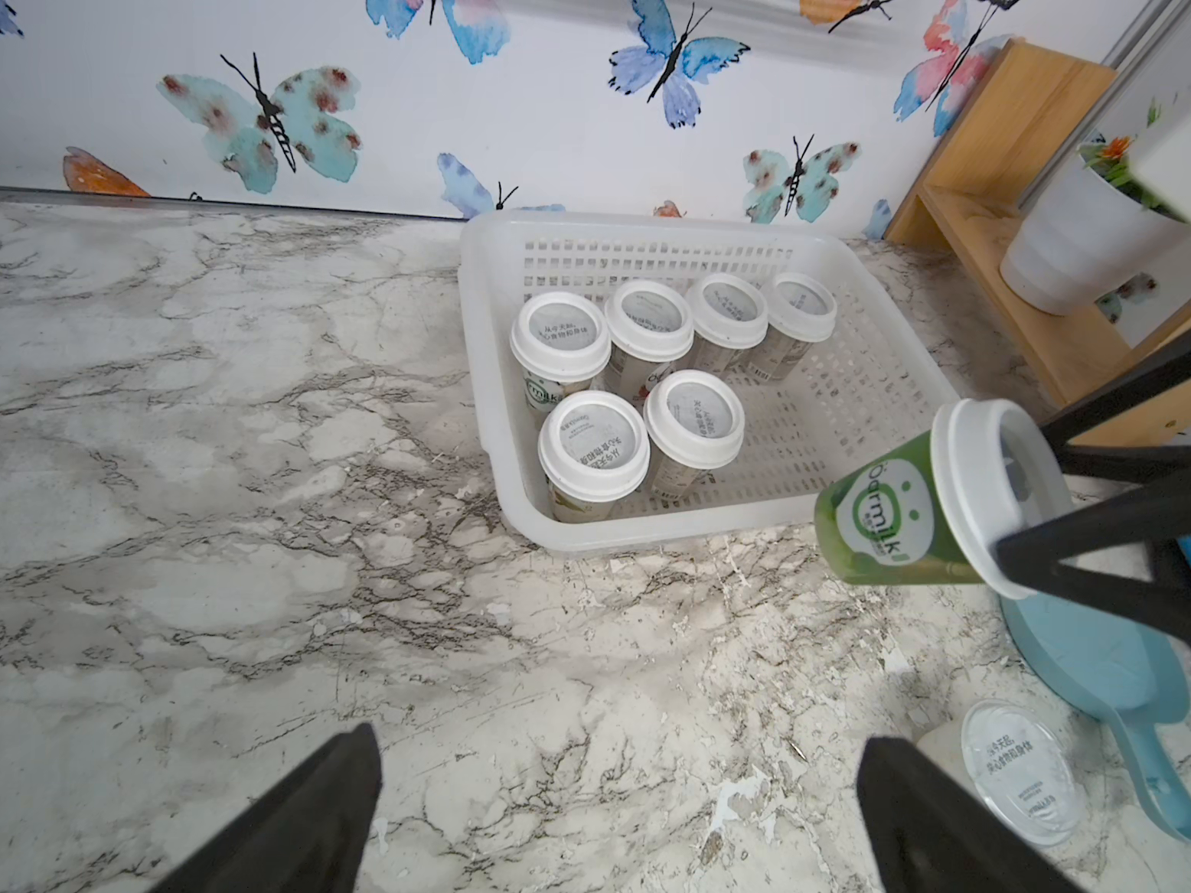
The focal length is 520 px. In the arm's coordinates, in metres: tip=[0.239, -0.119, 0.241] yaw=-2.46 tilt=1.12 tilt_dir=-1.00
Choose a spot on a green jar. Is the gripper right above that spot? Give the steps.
Green jar: at (883, 518)
Going straight down, the gripper lands at: (520, 836)
Gap right in the image: about 0.114 m
Gap up in the image: about 0.087 m
Image right, in the arm's axes = (cos(yaw), sin(yaw)) = (cos(-2.46), sin(-2.46)) = (-0.777, -0.630)
Image up, in the arm's axes = (-sin(yaw), cos(yaw)) = (0.630, -0.777)
Move = gap right * image right + gap up * image up = 0.114 * (-0.777, -0.630) + 0.087 * (0.630, -0.777) = (-0.034, -0.139) m
Goal = tip + move = (0.239, -0.119) + (-0.034, -0.139) = (0.205, -0.258) m
Distance to move = sqrt((-0.034)^2 + (-0.139)^2) = 0.143 m
Lined up (within 0.02 m)? 0.143 >= 0.02, so no
